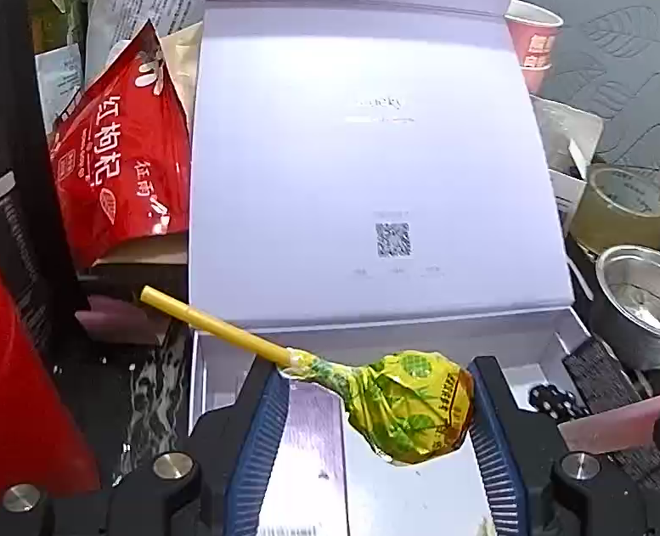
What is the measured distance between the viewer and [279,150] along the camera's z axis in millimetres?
291

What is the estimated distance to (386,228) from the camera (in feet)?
0.942

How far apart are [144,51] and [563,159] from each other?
1.095ft

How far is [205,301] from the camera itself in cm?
26.5

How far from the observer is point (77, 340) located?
31.8 cm

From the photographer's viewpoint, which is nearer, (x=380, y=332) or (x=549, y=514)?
(x=549, y=514)

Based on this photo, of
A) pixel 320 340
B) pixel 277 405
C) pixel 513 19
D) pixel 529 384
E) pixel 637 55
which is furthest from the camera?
pixel 637 55

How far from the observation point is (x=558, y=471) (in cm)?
7.5

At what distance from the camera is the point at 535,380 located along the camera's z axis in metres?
0.313

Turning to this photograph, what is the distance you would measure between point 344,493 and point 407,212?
157 millimetres

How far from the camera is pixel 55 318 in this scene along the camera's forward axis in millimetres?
289

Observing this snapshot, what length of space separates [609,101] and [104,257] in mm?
629

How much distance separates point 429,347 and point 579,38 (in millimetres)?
610

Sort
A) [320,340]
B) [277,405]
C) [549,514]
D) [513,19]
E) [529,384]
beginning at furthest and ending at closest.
[513,19]
[529,384]
[320,340]
[277,405]
[549,514]

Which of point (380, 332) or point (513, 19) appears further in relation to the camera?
point (513, 19)

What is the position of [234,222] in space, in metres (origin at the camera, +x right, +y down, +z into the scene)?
(-0.052, -0.024, 0.277)

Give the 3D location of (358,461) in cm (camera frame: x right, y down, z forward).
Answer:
(1.4, 10.5, 27.0)

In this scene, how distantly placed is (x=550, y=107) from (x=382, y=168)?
7.55 inches

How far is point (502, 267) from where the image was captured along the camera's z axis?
0.952 ft

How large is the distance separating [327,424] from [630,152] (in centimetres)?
53.3

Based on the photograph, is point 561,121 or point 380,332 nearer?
point 380,332

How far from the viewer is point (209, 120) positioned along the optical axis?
290 millimetres

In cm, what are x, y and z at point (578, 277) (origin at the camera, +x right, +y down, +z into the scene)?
(20.5, 1.0, 39.9)
